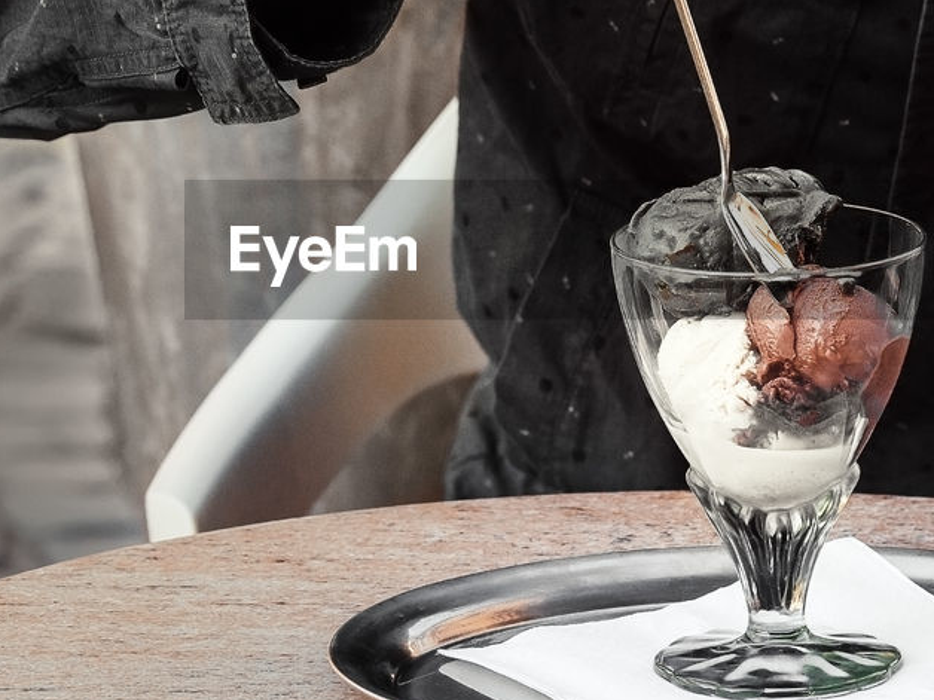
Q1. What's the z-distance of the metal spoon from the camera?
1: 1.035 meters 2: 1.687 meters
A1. 1

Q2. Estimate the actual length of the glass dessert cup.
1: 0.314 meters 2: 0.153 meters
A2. 2

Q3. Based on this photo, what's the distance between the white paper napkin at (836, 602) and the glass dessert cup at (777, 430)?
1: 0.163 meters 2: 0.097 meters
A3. 2

